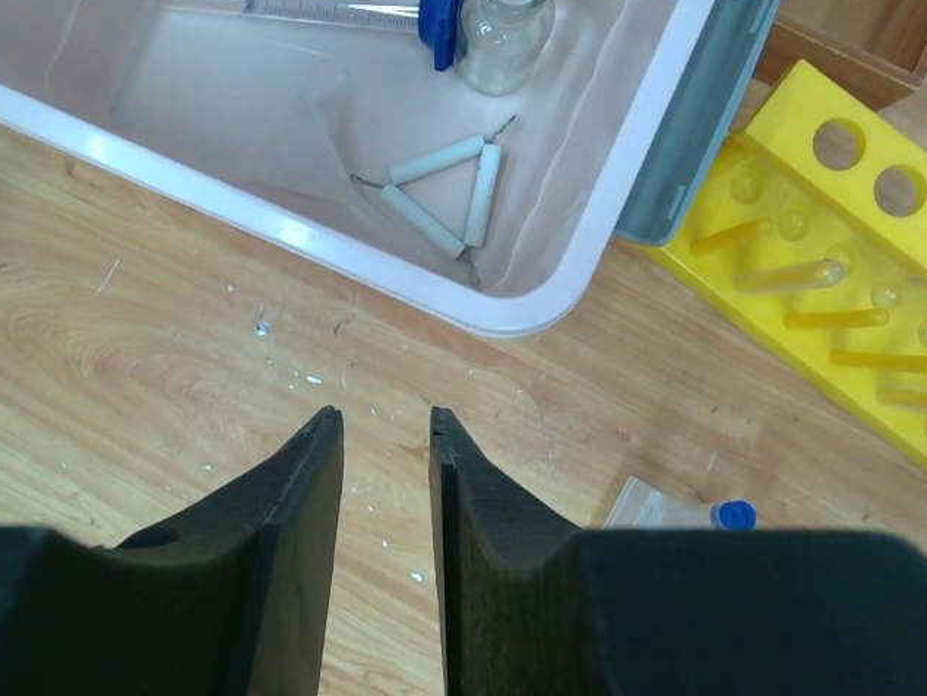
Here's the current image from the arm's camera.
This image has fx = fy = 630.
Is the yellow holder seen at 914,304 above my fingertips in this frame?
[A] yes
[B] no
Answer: [A] yes
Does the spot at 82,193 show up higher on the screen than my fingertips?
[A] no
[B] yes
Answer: [B] yes
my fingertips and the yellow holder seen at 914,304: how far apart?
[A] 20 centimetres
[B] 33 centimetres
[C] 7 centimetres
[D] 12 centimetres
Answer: [B] 33 centimetres
